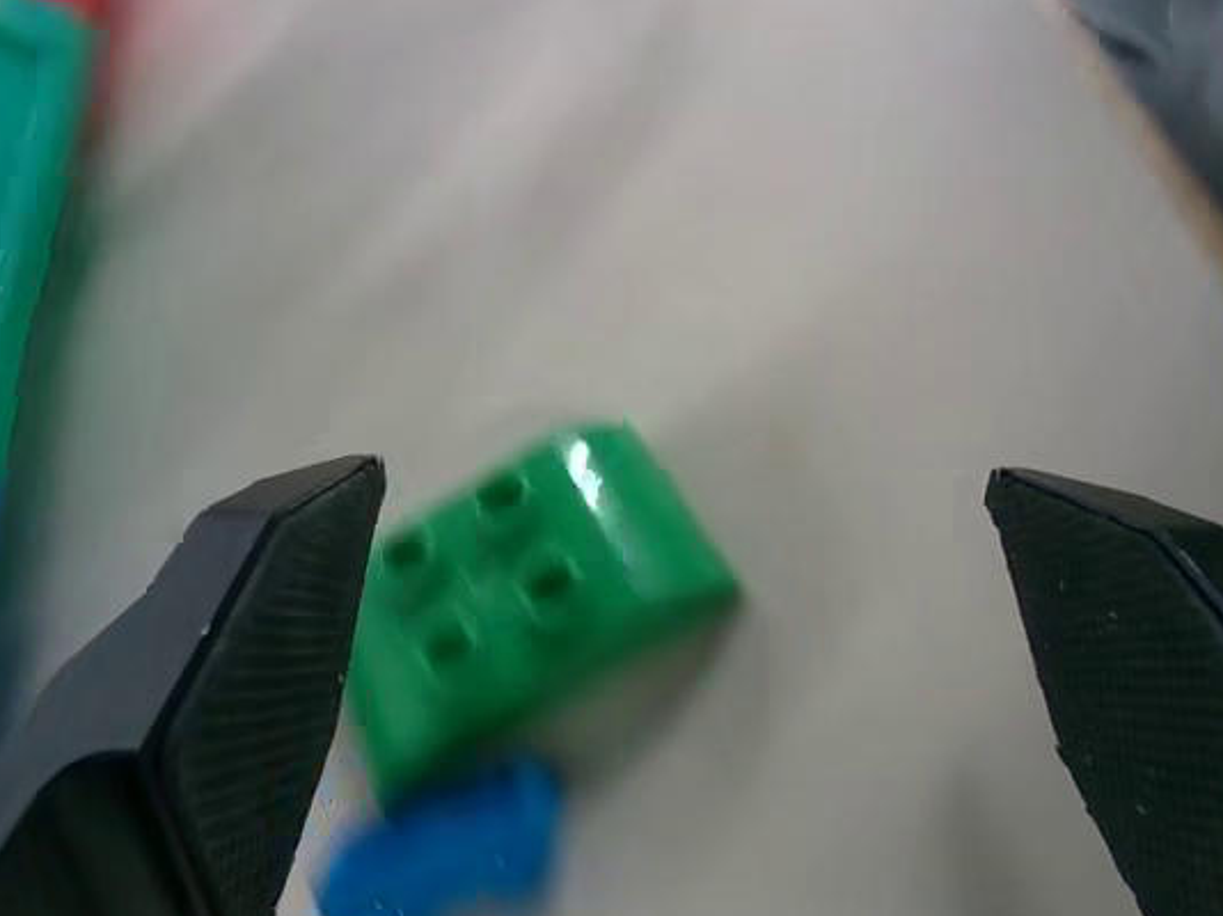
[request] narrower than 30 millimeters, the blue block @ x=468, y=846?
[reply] Yes.
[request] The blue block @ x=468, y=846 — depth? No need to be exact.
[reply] The image puts the blue block @ x=468, y=846 at a depth of 123 millimeters.
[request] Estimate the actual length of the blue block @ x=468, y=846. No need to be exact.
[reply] At full length, the blue block @ x=468, y=846 measures close to 35 millimeters.
